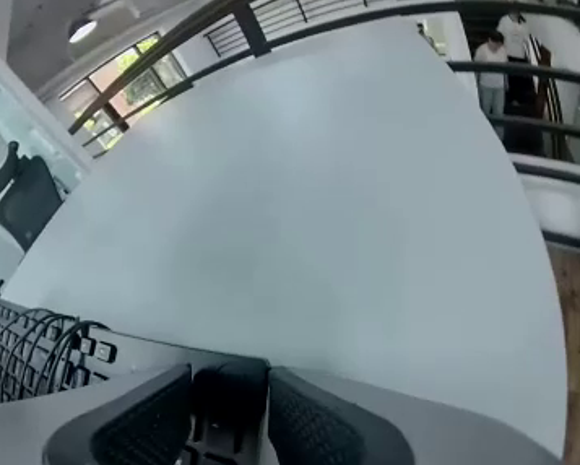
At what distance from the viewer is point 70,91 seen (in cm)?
290.6

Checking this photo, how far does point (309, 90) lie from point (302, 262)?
0.278 m

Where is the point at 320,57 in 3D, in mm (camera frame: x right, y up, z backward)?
(69, 326, -415)

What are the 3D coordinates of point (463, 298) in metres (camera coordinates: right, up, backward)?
(0.081, -0.029, -0.103)

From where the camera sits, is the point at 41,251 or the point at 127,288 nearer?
the point at 127,288

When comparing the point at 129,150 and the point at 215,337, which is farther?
the point at 129,150

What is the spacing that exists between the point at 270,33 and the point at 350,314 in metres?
6.164

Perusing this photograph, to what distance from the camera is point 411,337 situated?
10.1 cm

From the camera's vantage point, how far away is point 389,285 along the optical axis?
122mm

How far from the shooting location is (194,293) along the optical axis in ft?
0.540

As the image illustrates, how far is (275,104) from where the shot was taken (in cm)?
33.2

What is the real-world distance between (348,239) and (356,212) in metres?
0.023

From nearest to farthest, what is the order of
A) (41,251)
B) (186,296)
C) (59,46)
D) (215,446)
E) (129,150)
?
(215,446), (186,296), (41,251), (129,150), (59,46)

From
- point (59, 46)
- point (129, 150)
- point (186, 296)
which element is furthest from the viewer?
point (59, 46)

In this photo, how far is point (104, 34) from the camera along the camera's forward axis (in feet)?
9.100

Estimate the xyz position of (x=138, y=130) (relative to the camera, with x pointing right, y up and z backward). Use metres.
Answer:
(-0.481, 0.346, -0.674)

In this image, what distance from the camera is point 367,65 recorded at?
12.48 inches

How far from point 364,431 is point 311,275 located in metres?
0.091

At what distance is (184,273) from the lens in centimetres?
18.1

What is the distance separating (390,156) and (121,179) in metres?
0.480

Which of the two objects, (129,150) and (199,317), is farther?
(129,150)

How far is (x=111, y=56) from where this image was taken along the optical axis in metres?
3.063

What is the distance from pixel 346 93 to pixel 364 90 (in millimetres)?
21
